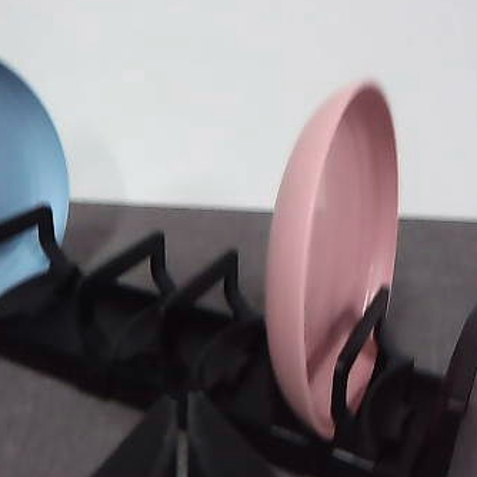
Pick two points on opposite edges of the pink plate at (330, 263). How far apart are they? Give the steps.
Actual span: about 16.9 cm
Opposite edges: (311, 424), (351, 87)
Span in the image = sqrt((351 - 311)^2 + (424 - 87)^2) = 339 px
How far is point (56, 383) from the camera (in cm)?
43.4
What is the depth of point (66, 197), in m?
0.569
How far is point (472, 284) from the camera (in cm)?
58.8
